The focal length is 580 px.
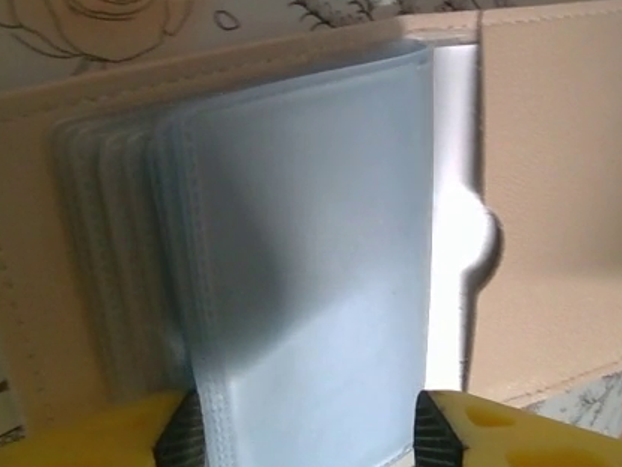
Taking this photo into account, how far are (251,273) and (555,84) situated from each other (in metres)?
0.09

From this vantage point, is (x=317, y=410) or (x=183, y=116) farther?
(x=317, y=410)

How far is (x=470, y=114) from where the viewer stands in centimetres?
12.5

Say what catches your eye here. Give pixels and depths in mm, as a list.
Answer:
- bright white strip [452,217]: 134 mm
- blue-grey pockets [310,277]: 105 mm

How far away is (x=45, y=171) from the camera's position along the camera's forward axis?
8.1cm

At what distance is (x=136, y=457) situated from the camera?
70mm

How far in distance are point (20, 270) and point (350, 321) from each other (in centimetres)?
6.1

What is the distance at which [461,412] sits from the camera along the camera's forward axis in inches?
3.21

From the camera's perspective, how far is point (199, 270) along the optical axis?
91 mm

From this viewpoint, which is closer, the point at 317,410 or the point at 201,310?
the point at 201,310

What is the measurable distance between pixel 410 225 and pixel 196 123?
5.4cm

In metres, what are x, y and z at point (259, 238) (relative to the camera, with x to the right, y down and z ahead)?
(-0.008, 0.001, 0.095)

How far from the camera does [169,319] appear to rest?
9.5 centimetres

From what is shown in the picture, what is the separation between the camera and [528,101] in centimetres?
13.1

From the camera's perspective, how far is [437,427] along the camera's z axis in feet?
0.27

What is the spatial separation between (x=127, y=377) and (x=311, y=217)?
4.0cm

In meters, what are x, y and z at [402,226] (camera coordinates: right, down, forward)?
(0.019, -0.001, 0.119)

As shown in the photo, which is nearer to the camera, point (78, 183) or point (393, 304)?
point (78, 183)
